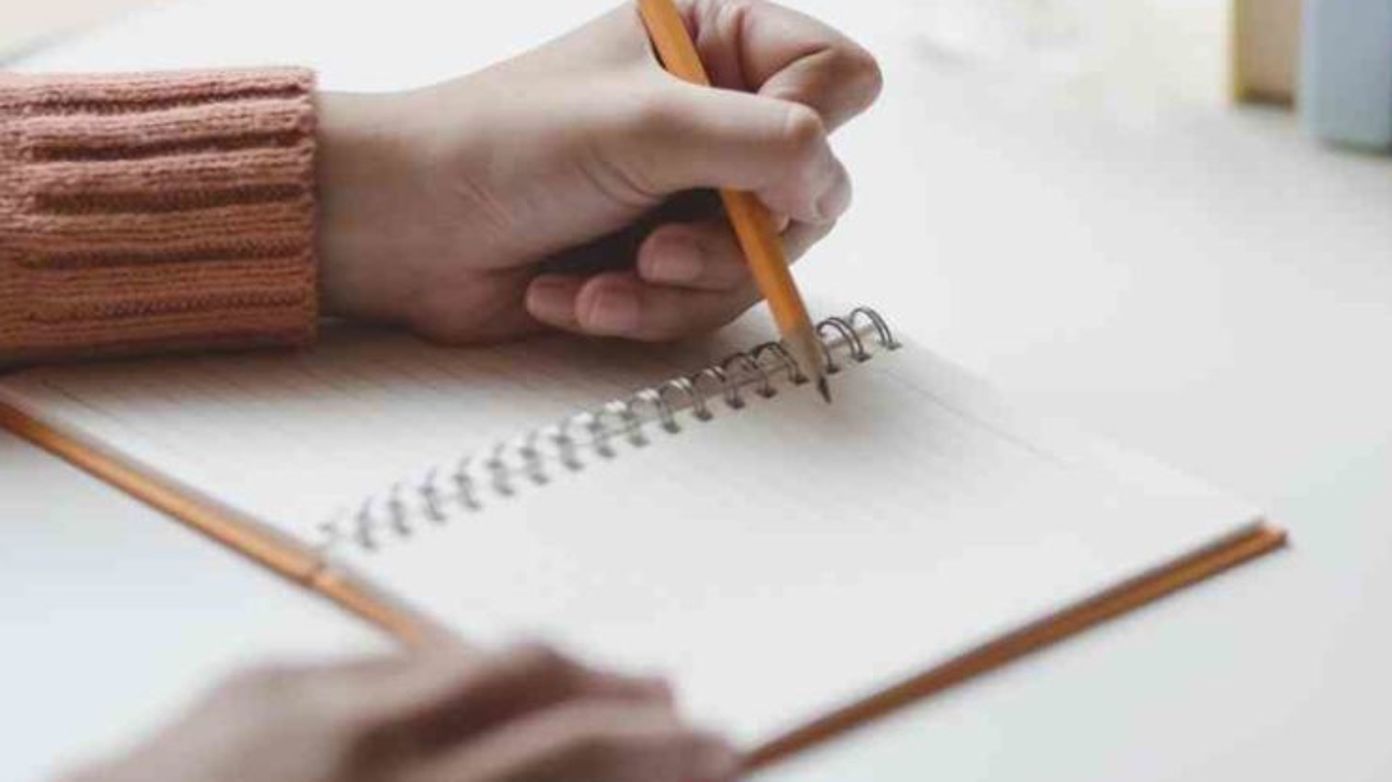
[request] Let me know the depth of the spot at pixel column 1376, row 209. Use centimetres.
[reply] 89.0 centimeters or so.
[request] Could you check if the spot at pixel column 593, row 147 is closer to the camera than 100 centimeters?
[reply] Yes
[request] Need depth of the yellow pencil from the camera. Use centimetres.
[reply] It's roughly 79.7 centimeters from the lens.
